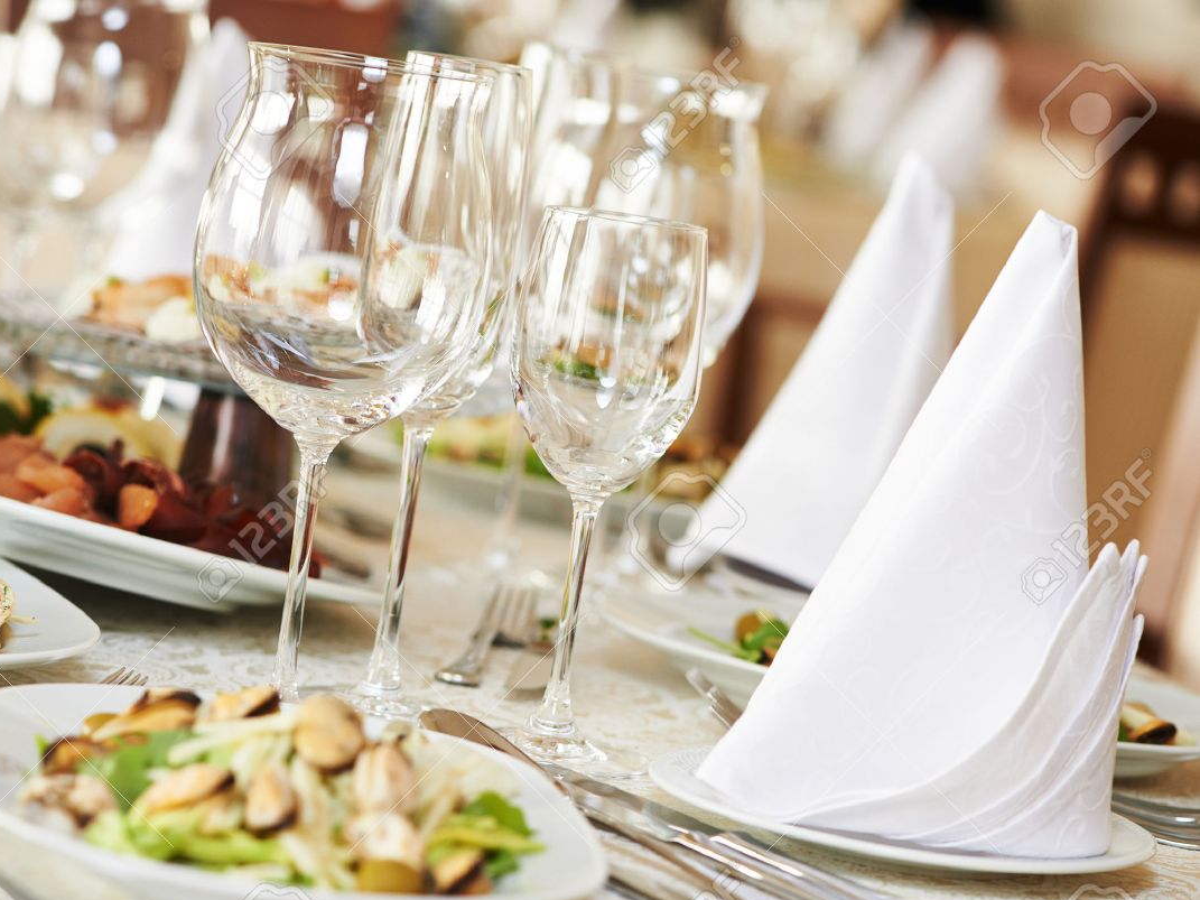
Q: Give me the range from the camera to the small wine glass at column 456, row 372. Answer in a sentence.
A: From the viewpoint of this photo, the small wine glass at column 456, row 372 is 81.5 cm away.
